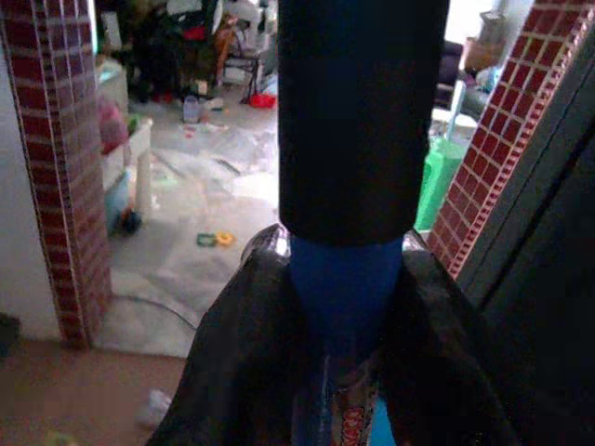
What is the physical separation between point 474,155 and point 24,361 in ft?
3.891

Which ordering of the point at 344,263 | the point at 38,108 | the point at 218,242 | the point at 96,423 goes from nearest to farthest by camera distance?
the point at 344,263, the point at 38,108, the point at 96,423, the point at 218,242

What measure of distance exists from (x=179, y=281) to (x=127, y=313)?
0.190m

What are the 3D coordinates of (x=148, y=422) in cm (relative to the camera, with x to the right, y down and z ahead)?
(-33.5, 44.9, 83.6)

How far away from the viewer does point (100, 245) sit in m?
0.948

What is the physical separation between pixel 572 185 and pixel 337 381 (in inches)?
35.39

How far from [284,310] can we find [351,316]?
0.045 ft

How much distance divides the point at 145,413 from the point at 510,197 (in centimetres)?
93.8

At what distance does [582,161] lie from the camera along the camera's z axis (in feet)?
2.484

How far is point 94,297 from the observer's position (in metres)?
0.946

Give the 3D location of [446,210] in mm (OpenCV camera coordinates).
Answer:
(385, -25, 986)

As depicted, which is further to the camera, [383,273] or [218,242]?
[218,242]

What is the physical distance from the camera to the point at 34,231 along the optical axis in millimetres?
795

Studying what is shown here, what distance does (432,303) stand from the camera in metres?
0.063

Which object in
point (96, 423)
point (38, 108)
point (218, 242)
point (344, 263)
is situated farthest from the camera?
point (218, 242)

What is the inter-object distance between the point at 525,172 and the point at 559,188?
0.267 ft

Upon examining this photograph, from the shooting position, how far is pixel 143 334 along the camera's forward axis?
1.023m

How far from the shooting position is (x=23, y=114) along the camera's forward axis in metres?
0.663

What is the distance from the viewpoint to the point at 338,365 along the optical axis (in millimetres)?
74

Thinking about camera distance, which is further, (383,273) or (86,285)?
(86,285)

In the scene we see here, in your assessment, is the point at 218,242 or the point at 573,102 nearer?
the point at 573,102

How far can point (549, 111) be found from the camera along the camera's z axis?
72.4 centimetres

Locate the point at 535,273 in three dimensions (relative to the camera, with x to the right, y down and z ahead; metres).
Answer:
(0.542, 0.123, 0.864)
